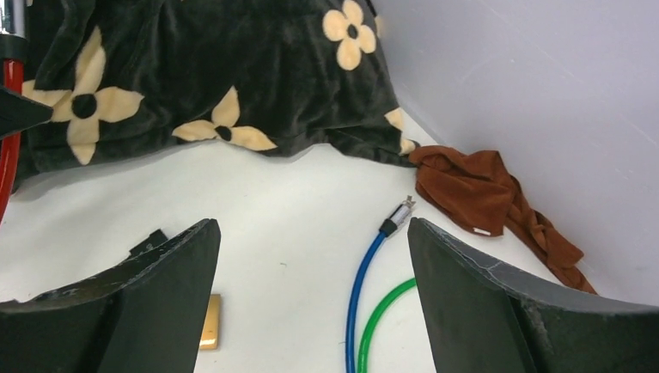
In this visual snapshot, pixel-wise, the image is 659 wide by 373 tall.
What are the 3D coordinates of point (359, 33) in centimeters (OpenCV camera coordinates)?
(4.6, -23.5, 56.7)

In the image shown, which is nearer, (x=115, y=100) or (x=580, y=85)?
(x=115, y=100)

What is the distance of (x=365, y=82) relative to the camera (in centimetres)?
58.3

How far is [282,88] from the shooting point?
0.544m

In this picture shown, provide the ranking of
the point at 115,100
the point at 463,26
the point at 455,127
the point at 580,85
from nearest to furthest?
the point at 115,100 < the point at 580,85 < the point at 463,26 < the point at 455,127

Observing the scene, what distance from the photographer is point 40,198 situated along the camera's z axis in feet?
1.617

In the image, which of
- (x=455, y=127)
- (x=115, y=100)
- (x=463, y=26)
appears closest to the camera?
(x=115, y=100)

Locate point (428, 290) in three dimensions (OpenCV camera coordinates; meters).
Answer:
(0.033, 0.035, 0.126)

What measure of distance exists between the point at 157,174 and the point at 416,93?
511 millimetres

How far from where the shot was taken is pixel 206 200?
0.554m

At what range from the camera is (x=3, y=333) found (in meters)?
0.047

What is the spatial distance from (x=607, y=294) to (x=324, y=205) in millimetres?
521

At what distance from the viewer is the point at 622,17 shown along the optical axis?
0.467 meters

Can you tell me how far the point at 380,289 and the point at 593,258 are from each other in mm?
391

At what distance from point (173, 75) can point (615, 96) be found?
0.600 meters

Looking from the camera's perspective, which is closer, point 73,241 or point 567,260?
point 73,241

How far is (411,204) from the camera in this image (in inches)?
24.58

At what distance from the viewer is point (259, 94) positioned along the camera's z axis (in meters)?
0.542

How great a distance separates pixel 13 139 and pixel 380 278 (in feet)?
1.564

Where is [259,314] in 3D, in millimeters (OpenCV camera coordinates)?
(-94, 171, 496)

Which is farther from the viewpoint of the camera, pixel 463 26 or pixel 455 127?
pixel 455 127

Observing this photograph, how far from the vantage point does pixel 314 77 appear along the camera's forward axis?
54.6 centimetres

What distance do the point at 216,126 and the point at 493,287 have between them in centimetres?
54.9
